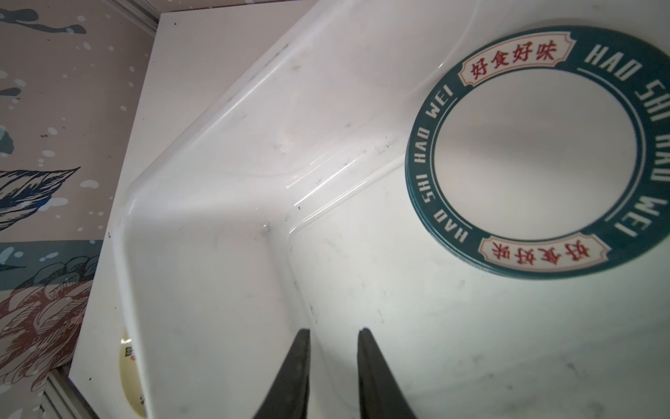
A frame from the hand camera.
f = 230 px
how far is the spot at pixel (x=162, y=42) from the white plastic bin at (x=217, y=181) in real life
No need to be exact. 0.43 meters
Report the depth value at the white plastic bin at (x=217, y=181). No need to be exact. 0.21 meters
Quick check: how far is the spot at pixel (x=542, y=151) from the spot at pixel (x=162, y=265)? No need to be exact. 0.32 meters
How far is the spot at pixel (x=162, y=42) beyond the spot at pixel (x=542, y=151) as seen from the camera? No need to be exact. 0.26 meters
